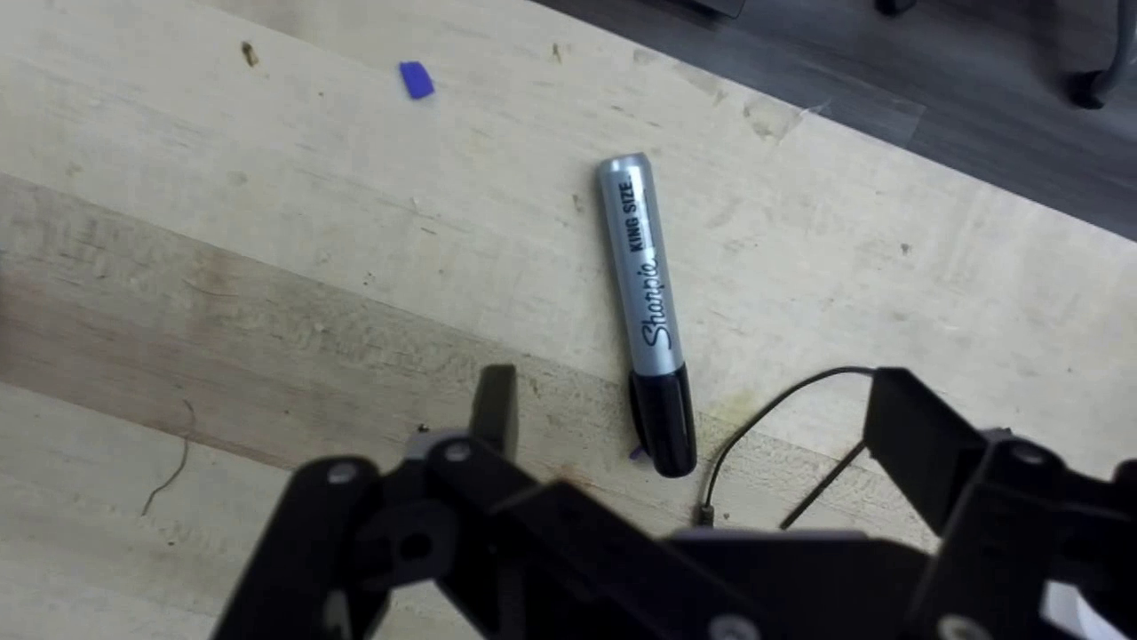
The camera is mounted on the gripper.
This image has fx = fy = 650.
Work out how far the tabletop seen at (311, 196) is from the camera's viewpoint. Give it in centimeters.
27 cm.
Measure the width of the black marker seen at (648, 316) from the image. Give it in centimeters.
2 cm.
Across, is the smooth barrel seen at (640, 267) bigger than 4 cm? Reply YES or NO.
NO.
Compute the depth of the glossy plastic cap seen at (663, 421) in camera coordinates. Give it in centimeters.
28 cm.
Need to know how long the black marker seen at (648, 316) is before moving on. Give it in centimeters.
14 cm.
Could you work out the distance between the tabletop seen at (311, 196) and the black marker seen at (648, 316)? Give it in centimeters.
15 cm.
